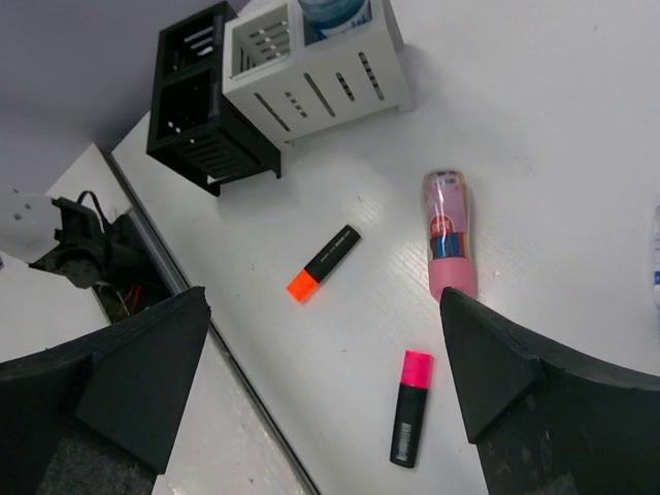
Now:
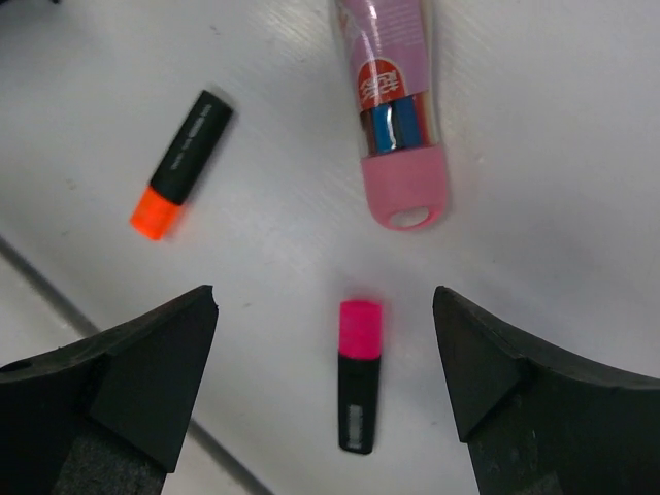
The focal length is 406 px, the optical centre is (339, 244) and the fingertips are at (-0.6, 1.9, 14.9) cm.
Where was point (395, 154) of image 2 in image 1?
[445, 258]
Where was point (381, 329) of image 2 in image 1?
[430, 370]
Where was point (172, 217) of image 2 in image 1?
[313, 289]
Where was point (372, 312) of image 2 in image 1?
[426, 358]
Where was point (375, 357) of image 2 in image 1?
[425, 388]
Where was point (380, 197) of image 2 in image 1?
[436, 280]
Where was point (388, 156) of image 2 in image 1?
[442, 259]
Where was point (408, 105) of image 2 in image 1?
[454, 236]
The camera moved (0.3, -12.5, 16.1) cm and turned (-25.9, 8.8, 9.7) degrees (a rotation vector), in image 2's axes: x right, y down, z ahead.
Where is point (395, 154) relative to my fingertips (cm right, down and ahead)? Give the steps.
In image 1: (445, 258)
Lens distortion: small
Corrected for the turn = (445, 258) rotated by (25.9, -8.8, -9.7) degrees = (371, 52)
Parallax in y = 52 - 154 = -102 px
Pixels from centre = 52 - 244 = -192 px
Depth = (focal length * move down - pixels from centre * move ahead) / parallax = (406 * (-12.5) - (-192) * 16.1) / (-102) = (-5075 - (-3091.2)) / (-102) = -1983.8 / (-102) = 19.4 cm
Right of the camera = (x - centre x) * depth / focal length = (395 - 339) * 19.4 / 406 = 2.7 cm
Down from the camera = (y - centre y) * depth / focal length = (154 - 244) * 19.4 / 406 = -4.3 cm
Offset = (right, down, depth) - fingertips = (2.7, -4.3, 19.4) - (-0.6, 1.9, 14.9) = (3.3, -6.2, 4.5) cm
Between the fingers? no
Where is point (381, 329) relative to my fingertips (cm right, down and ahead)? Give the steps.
In image 1: (430, 370)
Lens distortion: small
Corrected for the turn = (430, 370) rotated by (25.9, -8.8, -9.7) degrees = (367, 171)
Parallax in y = 171 - 329 = -158 px
Pixels from centre = 171 - 244 = -73 px
Depth = (focal length * move down - pixels from centre * move ahead) / parallax = (406 * (-12.5) - (-73) * 16.1) / (-158) = (-5075 - (-1175.3)) / (-158) = -3899.7 / (-158) = 24.7 cm
Right of the camera = (x - centre x) * depth / focal length = (381 - 339) * 24.7 / 406 = 2.6 cm
Down from the camera = (y - centre y) * depth / focal length = (329 - 244) * 24.7 / 406 = 5.2 cm
Offset = (right, down, depth) - fingertips = (2.6, 5.2, 24.7) - (-0.6, 1.9, 14.9) = (3.2, 3.3, 9.8) cm
Between the fingers? no
